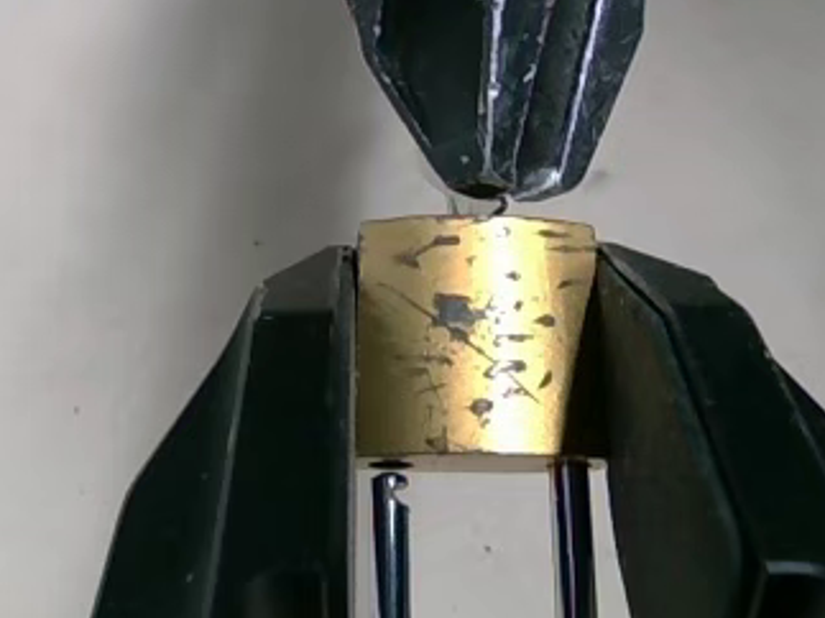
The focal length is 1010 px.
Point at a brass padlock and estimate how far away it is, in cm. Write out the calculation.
Position in the image: (478, 330)
Endpoints: (476, 218), (476, 455)
Size in the image = 455 - 218 = 237 px
Actual size ≈ 2.2 cm
Distance = focal length * actual size / size in the image = 1010 * 2.2 / 237 = 9.4 cm
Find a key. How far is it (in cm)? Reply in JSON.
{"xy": [484, 200], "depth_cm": 9.5}
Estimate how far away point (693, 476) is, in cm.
7.1
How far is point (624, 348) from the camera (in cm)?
8.9
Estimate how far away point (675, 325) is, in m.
0.08
